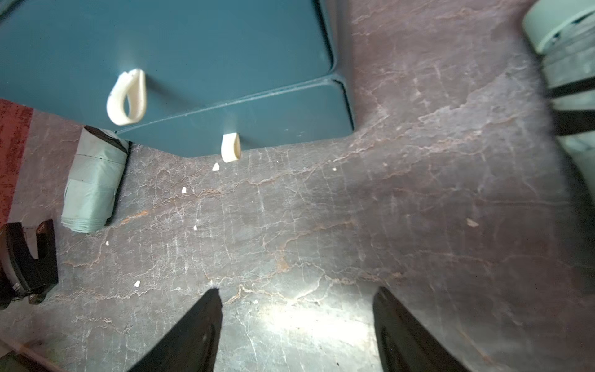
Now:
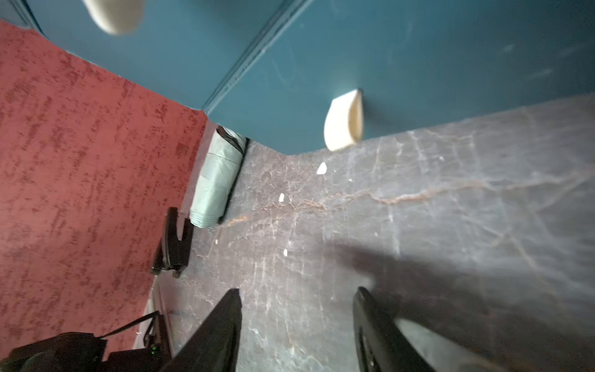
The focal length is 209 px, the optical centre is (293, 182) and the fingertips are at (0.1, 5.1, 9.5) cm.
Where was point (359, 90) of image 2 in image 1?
[237, 133]
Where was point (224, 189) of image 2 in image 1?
[111, 190]
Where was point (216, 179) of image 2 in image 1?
[100, 181]
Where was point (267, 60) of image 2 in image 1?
[186, 118]
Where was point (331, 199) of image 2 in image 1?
[225, 186]
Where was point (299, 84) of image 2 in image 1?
[205, 128]
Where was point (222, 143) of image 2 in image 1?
[102, 145]
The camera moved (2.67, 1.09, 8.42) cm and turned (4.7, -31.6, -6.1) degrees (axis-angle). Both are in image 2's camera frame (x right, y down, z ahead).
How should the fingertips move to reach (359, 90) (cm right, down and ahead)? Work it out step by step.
In image 1: (237, 133)
Lens distortion: small
Corrected for the turn = (237, 133) rotated by (-4.7, 31.6, 6.1) degrees = (360, 151)
Shift in y = 151 - 90 = 61 px
Pixels from centre = 151 - 182 = -31 px
Depth = (focal length × move down - pixels from centre × move ahead) / shift = (209 × 1.09 - (-31) × 8.42) / 61 = (227.81 - (-261.02)) / 61 = 488.83 / 61 = 8.0 cm
Right of the camera ≈ 2.5 cm
Down from the camera ≈ -3.3 cm
From the fingertips = (right, down, depth) - fingertips = (2.5, -3.3, 8.0) - (0.1, 5.1, 9.5) = (2.4, -8.4, -1.5) cm
If I closed now, would that point be between the fingertips? no
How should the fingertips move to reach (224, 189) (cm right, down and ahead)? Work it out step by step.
In image 1: (111, 190)
Lens distortion: small
Corrected for the turn = (111, 190) rotated by (-4.7, 31.6, 6.1) degrees = (257, 194)
Shift in x = 257 - 224 = 33 px
Pixels from centre = 257 - 293 = -36 px
Depth = (focal length × move right - pixels from centre × move ahead) / shift = (209 × 2.67 - (-36) × 8.42) / 33 = (558.03 - (-303.12)) / 33 = 861.15 / 33 = 26.1 cm
Right of the camera = (x - centre x) × depth / focal length = (224 - 293) × 26.1 / 209 = -8.6 cm
Down from the camera = (y - centre y) × depth / focal length = (189 - 182) × 26.1 / 209 = 0.9 cm
From the fingertips = (right, down, depth) - fingertips = (-8.6, 0.9, 26.1) - (0.1, 5.1, 9.5) = (-8.7, -4.2, 16.6) cm
If I closed now, would that point be between the fingertips? no
